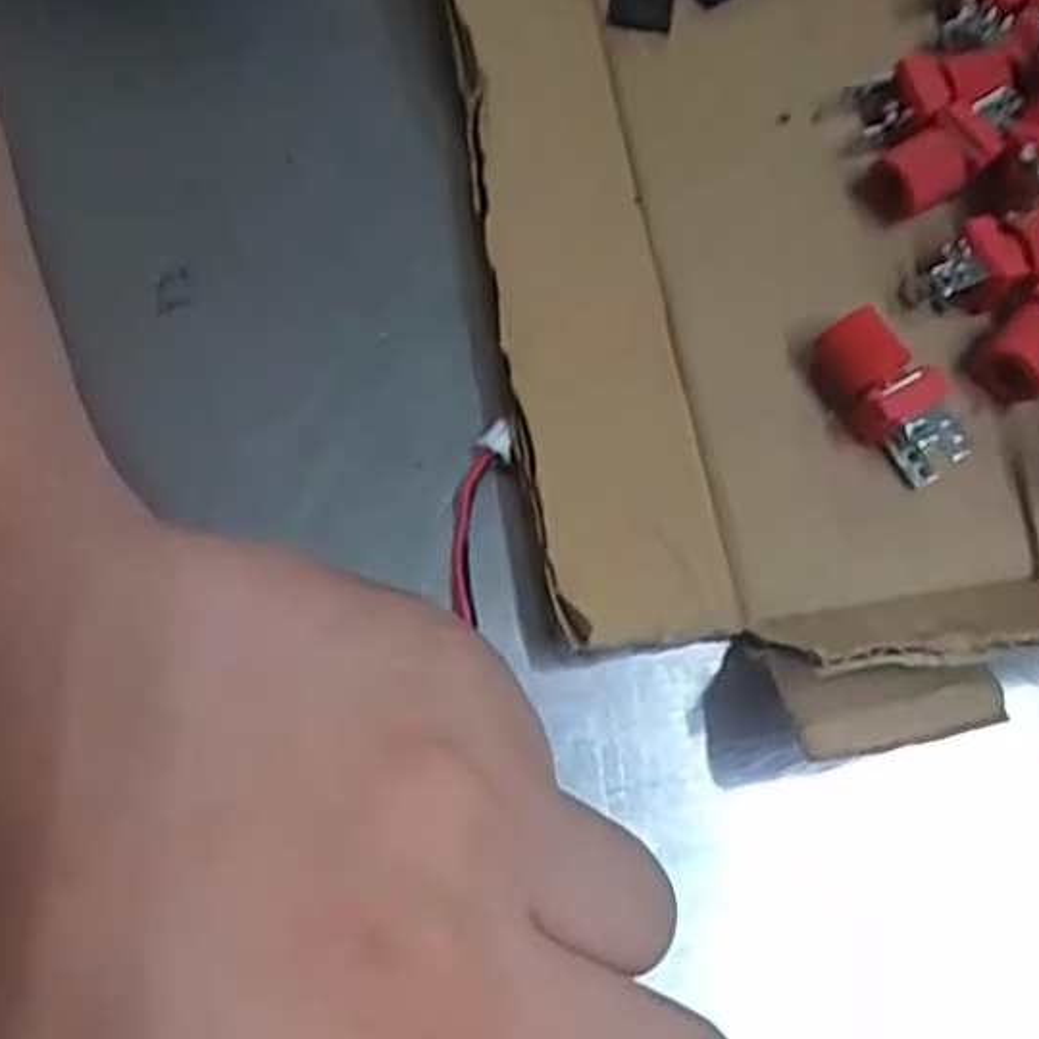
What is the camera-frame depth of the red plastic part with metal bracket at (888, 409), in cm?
20.9
